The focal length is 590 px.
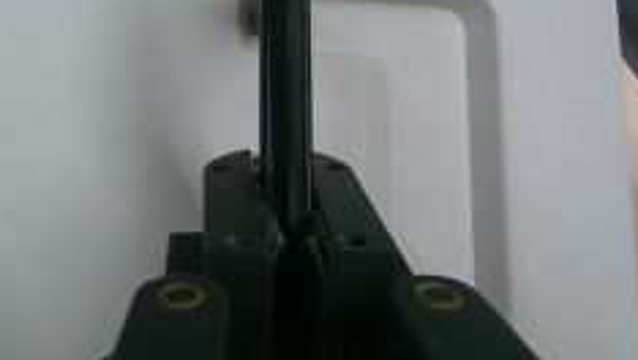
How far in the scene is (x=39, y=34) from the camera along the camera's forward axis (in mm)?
140

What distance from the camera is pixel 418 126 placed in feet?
0.60

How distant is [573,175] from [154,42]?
0.419 ft

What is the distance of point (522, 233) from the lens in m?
0.18

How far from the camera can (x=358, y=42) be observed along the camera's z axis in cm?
17.8

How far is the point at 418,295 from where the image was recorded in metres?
0.08

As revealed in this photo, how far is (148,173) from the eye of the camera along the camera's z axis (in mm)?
146

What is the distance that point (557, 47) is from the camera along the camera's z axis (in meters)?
0.19

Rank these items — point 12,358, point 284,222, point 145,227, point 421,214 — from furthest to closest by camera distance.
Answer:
point 421,214 > point 145,227 > point 12,358 > point 284,222

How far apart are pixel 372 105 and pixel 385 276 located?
10.2cm

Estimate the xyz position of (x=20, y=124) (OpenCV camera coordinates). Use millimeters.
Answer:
(-72, -14, 134)

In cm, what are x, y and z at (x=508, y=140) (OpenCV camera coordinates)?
(5.4, -1.2, 18.3)

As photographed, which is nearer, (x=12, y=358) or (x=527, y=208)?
(x=12, y=358)

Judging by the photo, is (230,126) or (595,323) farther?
(595,323)

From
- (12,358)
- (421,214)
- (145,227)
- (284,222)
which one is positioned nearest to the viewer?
(284,222)

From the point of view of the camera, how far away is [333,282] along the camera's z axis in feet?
0.26

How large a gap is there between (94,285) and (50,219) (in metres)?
0.02

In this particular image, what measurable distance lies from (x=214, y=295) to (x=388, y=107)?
0.12 meters

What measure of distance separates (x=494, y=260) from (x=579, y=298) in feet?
0.09

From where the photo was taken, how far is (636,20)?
1.47 metres

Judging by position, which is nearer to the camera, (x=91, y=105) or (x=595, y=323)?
(x=91, y=105)

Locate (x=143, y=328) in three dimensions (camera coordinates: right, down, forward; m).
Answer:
(-0.020, 0.017, 0.065)

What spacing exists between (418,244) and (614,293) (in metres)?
0.06
